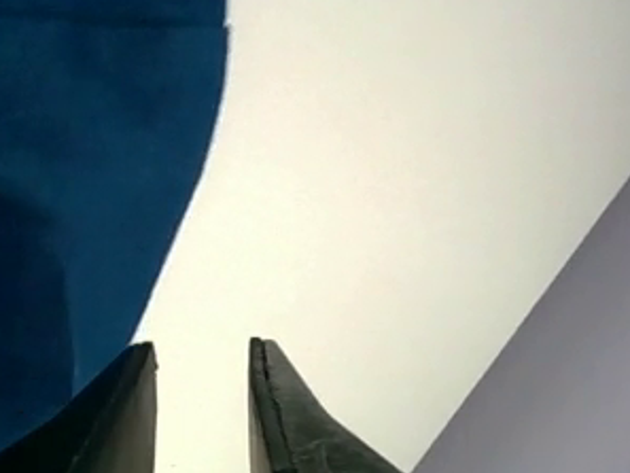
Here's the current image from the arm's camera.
Question: Estimate depth: the spot at (391, 68).
(a) 0.24 m
(b) 0.13 m
Answer: (a) 0.24 m

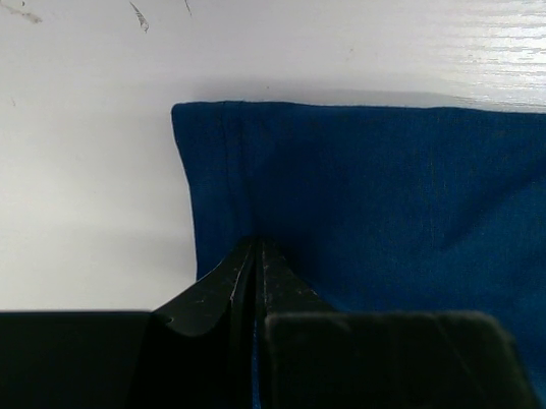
Question: Estimate depth: the spot at (274, 5).
(a) 0.19 m
(b) 0.29 m
(c) 0.09 m
(d) 0.13 m
Answer: (d) 0.13 m

